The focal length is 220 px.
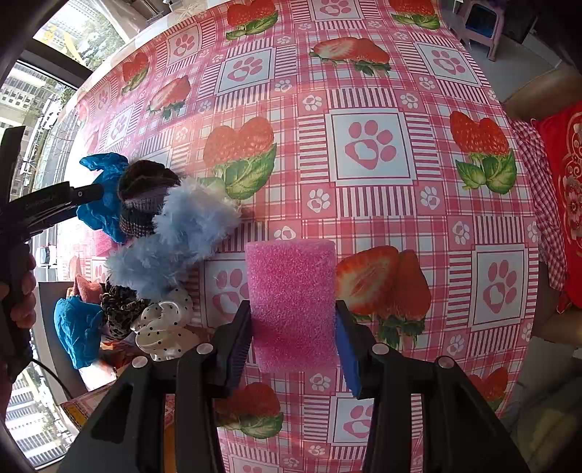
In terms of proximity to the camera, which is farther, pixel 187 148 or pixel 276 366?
pixel 187 148

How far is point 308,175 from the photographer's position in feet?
0.581

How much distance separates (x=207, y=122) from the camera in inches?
8.02

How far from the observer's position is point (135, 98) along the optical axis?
24.7cm

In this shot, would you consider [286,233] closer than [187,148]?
Yes

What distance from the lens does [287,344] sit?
0.110 metres

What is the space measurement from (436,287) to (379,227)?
0.069 meters

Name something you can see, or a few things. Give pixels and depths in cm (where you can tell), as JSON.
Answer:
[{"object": "red cushion", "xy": [567, 182]}, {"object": "fluffy blue duster", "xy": [175, 240], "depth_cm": 15.7}, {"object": "dotted scrunchie", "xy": [164, 328], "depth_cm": 15.2}]

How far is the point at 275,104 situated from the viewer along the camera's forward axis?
0.610 ft

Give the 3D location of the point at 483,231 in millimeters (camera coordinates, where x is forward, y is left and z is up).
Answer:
(141, -166, 14)

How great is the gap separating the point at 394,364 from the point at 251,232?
5.86 inches

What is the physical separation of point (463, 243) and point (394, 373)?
14.6 cm

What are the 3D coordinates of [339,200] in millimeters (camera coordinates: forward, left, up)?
(171, -37, 37)

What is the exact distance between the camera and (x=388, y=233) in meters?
0.161

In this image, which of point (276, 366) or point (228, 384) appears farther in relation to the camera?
point (276, 366)

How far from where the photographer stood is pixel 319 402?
0.168 m

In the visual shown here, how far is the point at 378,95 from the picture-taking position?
164 millimetres

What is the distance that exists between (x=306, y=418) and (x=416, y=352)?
0.120 metres
